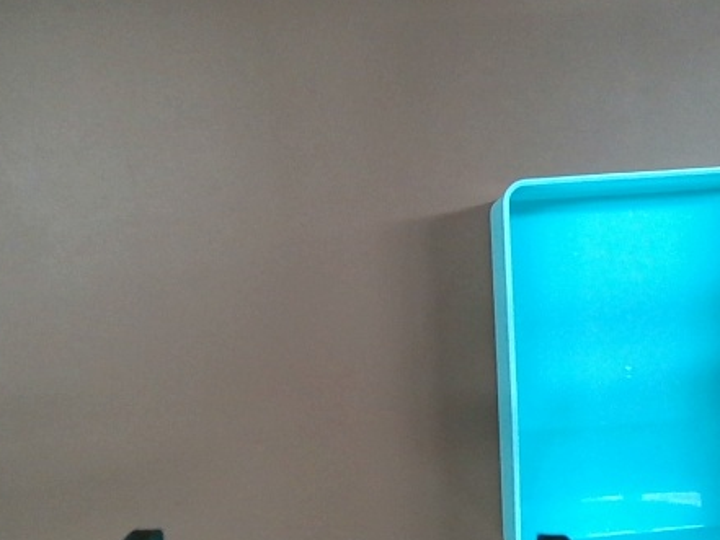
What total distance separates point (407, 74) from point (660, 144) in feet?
0.69

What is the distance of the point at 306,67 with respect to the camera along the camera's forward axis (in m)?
0.51

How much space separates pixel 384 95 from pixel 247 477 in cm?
33.4

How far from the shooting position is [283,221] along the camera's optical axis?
20.34 inches

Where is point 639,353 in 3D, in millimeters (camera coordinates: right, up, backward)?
(235, -70, -515)

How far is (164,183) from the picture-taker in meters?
0.52

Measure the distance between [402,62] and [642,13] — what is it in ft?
0.64

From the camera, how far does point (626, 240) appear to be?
51.1cm

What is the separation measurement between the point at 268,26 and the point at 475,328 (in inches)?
11.38

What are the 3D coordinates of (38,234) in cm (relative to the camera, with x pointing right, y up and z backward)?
(-25.6, 2.8, -52.2)

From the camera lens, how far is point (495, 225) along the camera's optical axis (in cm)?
47.1

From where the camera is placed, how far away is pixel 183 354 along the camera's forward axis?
0.53m

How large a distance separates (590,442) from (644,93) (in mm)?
291

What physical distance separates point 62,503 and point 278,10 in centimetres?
44.3

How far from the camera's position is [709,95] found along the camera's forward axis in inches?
19.74

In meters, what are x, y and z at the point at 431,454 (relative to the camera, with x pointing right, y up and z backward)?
(0.061, -0.157, -0.526)

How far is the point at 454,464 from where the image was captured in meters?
0.53

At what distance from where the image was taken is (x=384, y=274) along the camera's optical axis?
51.7 centimetres
